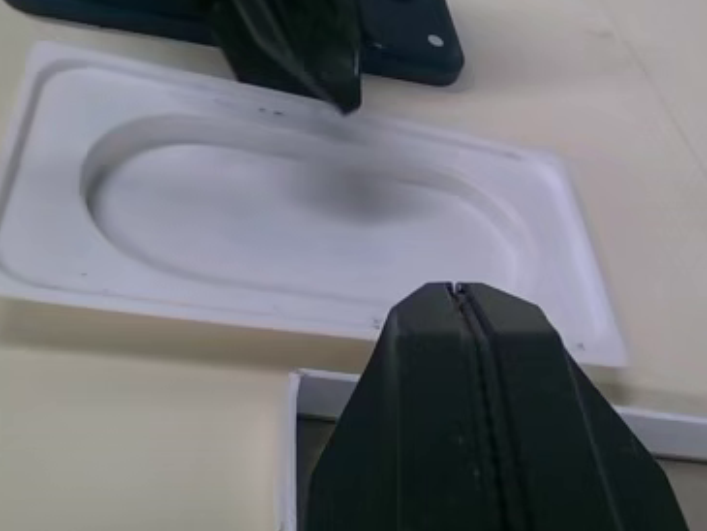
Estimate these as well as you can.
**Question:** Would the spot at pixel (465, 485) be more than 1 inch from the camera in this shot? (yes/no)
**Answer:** yes

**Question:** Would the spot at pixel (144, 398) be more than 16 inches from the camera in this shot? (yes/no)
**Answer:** no

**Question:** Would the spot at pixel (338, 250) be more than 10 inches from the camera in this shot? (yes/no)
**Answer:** no

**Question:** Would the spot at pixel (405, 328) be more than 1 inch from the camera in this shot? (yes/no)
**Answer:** yes

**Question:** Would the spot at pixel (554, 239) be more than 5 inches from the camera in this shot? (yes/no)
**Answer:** yes

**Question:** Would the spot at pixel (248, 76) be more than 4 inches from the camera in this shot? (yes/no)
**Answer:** yes

